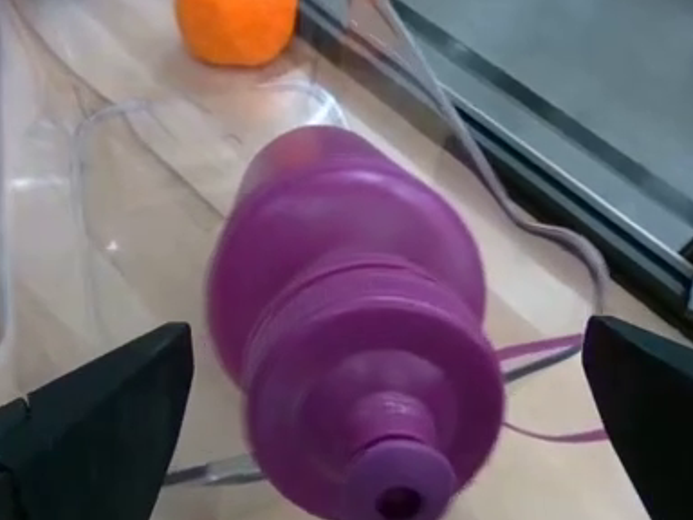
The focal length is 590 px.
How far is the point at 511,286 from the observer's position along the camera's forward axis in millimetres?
296

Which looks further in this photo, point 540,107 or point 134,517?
point 540,107

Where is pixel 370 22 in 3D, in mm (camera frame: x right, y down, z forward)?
(16, -153, 379)

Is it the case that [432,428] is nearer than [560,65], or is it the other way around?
[432,428]

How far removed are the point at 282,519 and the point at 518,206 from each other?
0.661ft

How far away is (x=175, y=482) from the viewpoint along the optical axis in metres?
0.227

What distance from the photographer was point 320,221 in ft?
0.444

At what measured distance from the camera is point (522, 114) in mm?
1620

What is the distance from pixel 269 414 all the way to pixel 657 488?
2.45 inches

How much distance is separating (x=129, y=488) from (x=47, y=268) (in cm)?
22.1

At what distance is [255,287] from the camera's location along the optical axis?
0.137 m

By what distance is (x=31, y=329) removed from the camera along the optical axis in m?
0.256

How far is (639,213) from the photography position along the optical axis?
4.784 ft

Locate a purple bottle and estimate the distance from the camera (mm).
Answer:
(351, 354), 99 mm

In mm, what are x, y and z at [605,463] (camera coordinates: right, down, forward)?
(111, 87, 251)

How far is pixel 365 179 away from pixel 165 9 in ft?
1.034

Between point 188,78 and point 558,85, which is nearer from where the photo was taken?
point 188,78

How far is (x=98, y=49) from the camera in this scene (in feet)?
1.182
